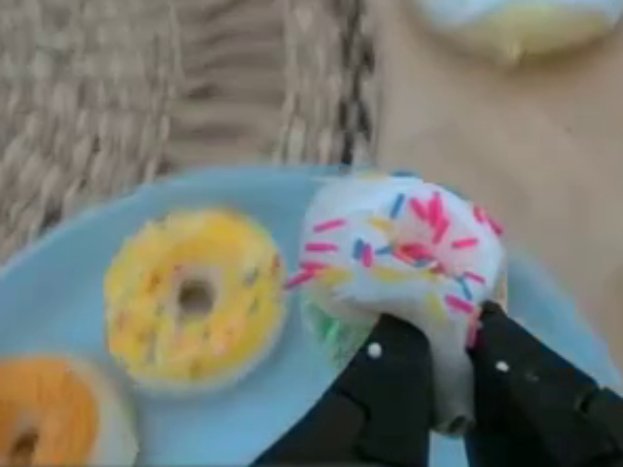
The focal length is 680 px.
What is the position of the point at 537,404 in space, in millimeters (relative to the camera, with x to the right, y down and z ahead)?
(24, 18, 70)

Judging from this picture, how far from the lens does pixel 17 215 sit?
0.23 meters

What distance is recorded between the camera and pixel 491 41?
0.702 ft

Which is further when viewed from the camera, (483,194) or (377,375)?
(483,194)

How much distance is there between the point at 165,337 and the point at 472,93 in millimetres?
125

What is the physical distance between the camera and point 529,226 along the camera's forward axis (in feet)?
0.66

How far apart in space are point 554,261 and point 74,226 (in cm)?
13.5

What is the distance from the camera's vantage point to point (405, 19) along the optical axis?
0.797ft

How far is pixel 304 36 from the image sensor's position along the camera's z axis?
0.801 ft

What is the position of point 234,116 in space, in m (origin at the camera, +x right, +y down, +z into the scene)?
(-0.025, -0.039, 0.232)

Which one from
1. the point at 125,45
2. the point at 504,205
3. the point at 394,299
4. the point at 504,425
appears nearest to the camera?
the point at 504,425

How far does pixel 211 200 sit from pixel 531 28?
113mm

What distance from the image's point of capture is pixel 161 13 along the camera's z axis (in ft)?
0.84

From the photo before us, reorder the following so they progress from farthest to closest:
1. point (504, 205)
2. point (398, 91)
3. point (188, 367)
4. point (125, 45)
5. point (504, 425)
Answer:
point (125, 45) > point (398, 91) > point (504, 205) > point (188, 367) > point (504, 425)

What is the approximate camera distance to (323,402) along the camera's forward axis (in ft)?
0.24

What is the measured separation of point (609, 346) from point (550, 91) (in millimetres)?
87

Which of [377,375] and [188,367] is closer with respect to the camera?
[377,375]

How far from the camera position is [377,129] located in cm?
22.3

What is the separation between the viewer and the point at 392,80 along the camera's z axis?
23.2 cm

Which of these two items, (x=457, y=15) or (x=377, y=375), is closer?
(x=377, y=375)

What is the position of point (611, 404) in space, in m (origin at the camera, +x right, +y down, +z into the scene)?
(0.031, 0.018, 0.068)

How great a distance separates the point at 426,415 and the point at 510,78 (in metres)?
0.18
